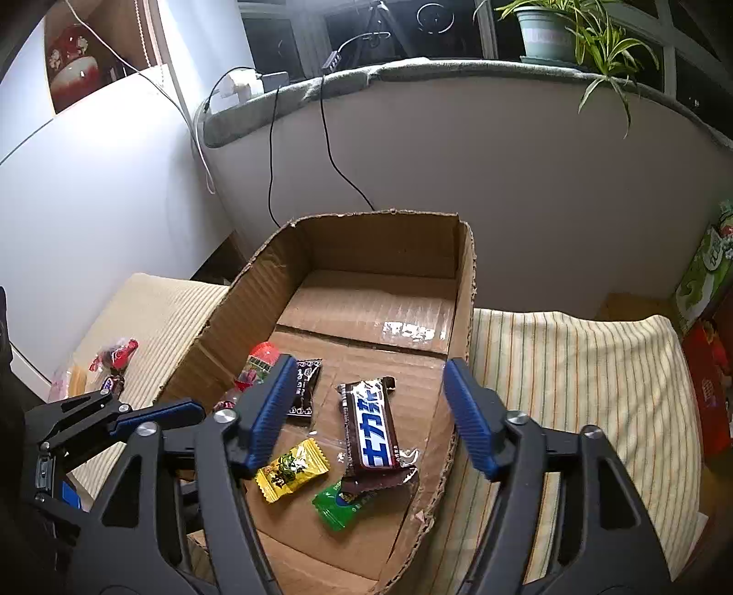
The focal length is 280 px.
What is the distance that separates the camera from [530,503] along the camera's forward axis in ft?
0.133

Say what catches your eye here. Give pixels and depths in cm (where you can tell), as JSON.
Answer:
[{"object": "cardboard box", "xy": [463, 293]}, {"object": "green candy", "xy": [341, 504], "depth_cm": 12.4}, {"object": "striped cushion", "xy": [573, 362], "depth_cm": 16.2}, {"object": "chocolate bar", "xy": [370, 428], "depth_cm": 14.4}]

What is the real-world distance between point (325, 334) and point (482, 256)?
1.337 feet

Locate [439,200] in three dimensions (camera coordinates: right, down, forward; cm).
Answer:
(12.6, -15.8, 47.4)

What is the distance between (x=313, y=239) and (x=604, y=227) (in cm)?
50.9

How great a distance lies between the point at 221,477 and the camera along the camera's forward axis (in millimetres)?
49

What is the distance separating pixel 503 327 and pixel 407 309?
80 mm

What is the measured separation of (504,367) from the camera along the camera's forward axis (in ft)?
0.587

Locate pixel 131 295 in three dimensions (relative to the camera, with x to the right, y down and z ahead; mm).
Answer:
(-409, 11, 362)

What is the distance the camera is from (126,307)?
1.119ft

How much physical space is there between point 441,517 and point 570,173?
491 millimetres

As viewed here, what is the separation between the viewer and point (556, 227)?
1.392ft

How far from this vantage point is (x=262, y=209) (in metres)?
0.610

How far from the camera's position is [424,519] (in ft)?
0.252

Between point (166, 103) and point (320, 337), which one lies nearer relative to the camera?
point (320, 337)

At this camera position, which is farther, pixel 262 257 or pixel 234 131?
pixel 234 131

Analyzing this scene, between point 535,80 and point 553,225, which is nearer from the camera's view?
point 535,80

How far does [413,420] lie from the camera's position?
165mm
